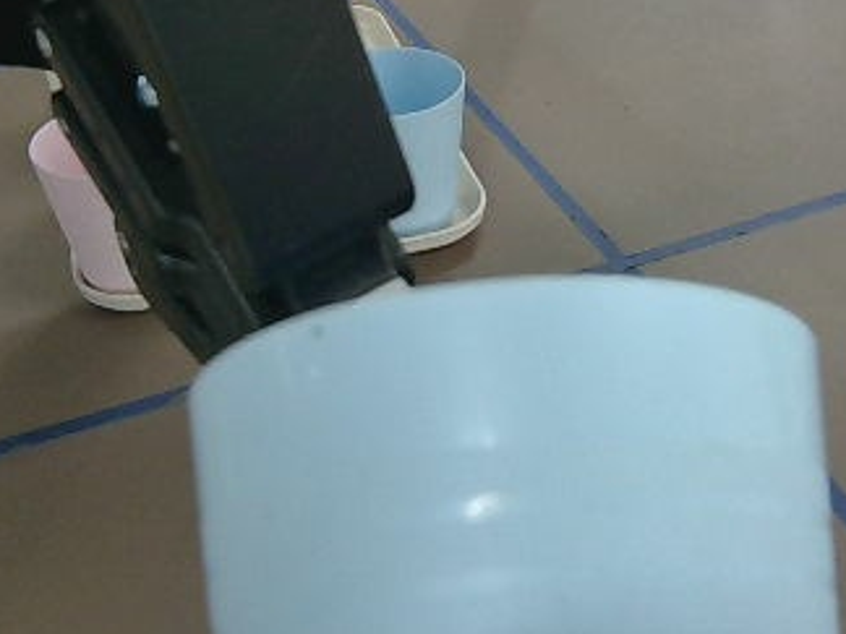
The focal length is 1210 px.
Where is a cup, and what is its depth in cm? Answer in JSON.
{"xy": [520, 572], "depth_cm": 12.0}
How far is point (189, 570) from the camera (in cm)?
47.5
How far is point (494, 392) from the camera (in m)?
0.124
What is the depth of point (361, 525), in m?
0.126
